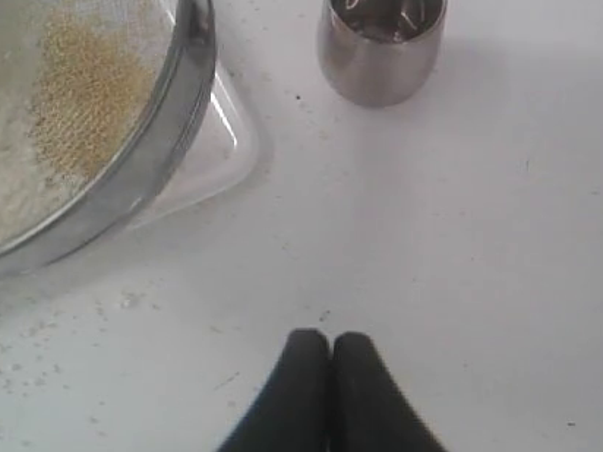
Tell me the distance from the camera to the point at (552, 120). 455 millimetres
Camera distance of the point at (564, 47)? 479 millimetres
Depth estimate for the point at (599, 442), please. 371 millimetres
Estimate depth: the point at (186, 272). 414 millimetres
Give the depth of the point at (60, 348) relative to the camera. 397 millimetres
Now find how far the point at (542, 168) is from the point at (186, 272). 224 millimetres
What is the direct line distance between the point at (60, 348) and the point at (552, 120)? 324 millimetres
